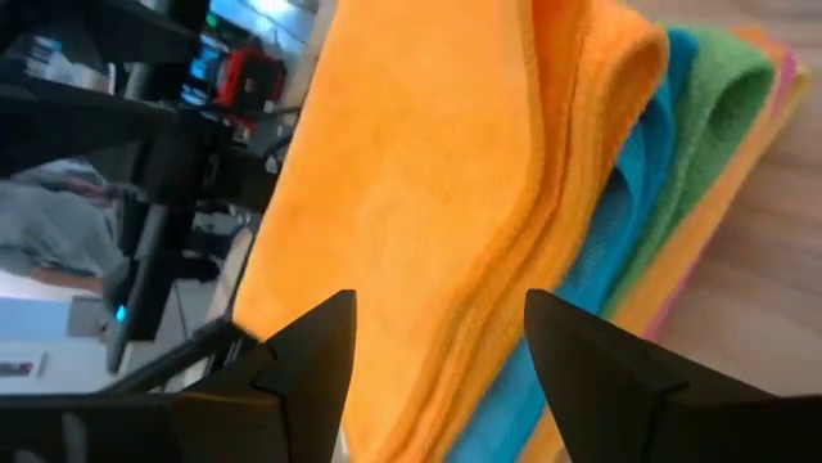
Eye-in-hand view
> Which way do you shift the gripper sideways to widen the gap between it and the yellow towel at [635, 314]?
left
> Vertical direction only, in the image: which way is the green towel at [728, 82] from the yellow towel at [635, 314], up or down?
up
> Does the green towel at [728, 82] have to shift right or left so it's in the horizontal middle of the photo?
left
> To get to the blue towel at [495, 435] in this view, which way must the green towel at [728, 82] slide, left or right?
left
